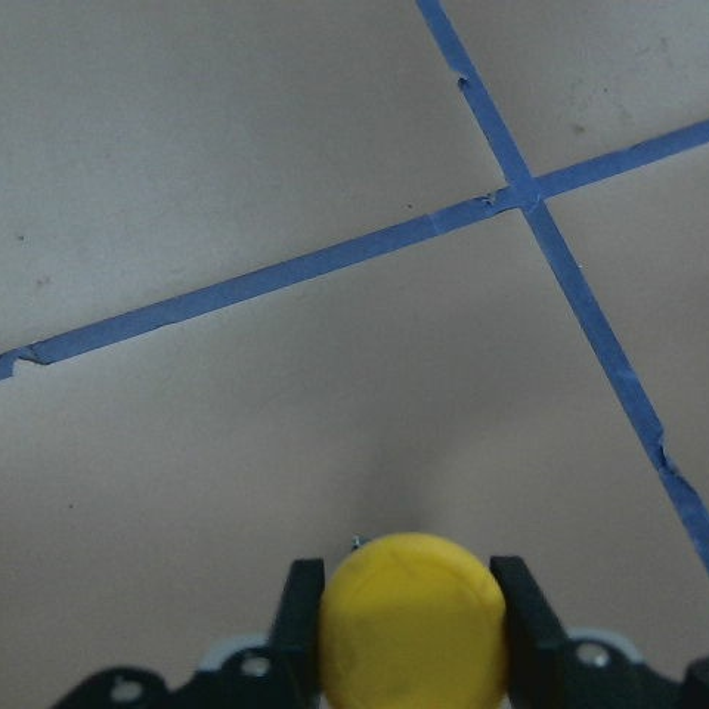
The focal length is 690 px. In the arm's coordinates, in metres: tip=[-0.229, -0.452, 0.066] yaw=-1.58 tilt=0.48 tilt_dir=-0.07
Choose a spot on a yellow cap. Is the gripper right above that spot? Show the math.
Yellow cap: pixel (412, 612)
Where the gripper would land: (405, 601)
Gap right in the picture ≈ -0.001 m
Gap up in the picture ≈ -0.003 m
Picture right, in the arm's axes = (cos(yaw), sin(yaw)) = (cos(-1.58), sin(-1.58)) = (-0.009, -1.000)
Picture up, in the arm's axes = (-sin(yaw), cos(yaw)) = (1.000, -0.009)
Move = gap right * picture right + gap up * picture up = -0.001 * (-0.009, -1.000) + (-0.003) * (1.000, -0.009) = (-0.003, 0.001) m
Goal = tip + move = (-0.229, -0.452) + (-0.003, 0.001) = (-0.232, -0.451) m
Length of the move = sqrt((-0.003)^2 + 0.001^2) = 0.003 m
Lined up (within 0.02 m)? 0.003 < 0.02, so yes
